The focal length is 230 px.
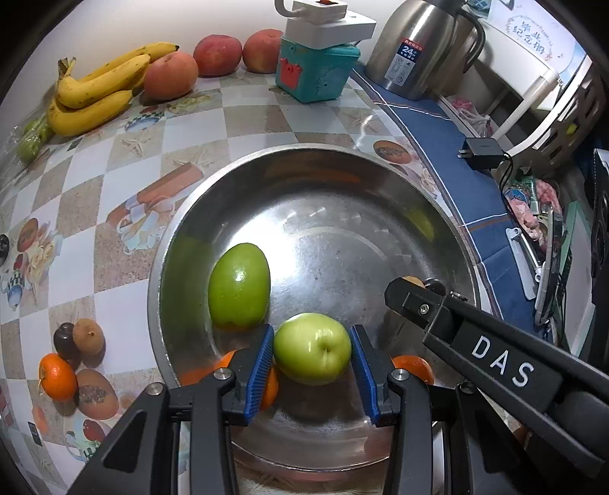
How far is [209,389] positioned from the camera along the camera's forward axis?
2.65 inches

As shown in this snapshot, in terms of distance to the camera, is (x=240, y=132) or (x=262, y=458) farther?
(x=240, y=132)

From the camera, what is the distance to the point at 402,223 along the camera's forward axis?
195 mm

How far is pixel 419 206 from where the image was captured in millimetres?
183

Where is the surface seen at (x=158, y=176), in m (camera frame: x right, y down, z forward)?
(-0.133, -0.082, 0.166)

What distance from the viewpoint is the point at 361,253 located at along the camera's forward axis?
0.183 m

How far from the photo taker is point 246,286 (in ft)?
0.401

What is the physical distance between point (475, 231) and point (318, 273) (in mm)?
213

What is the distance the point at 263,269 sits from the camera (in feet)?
0.432

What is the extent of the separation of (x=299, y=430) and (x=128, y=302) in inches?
5.80

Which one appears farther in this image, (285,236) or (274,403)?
(285,236)

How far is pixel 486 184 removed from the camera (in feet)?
0.941

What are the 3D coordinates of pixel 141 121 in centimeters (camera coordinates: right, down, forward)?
(-19.5, -17.1, 18.1)

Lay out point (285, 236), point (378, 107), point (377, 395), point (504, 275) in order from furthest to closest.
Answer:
point (378, 107), point (504, 275), point (285, 236), point (377, 395)

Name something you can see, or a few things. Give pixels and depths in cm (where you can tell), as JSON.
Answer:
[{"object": "steel kettle", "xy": [415, 50]}, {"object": "teal box", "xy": [316, 72], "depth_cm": 19.7}, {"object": "green fruit", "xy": [312, 348], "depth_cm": 10.1}, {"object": "steel bowl", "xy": [365, 164], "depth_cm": 17.8}]

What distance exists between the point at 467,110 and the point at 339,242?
52.2 cm

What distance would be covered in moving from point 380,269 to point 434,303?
0.274 ft

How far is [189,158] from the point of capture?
0.177 metres
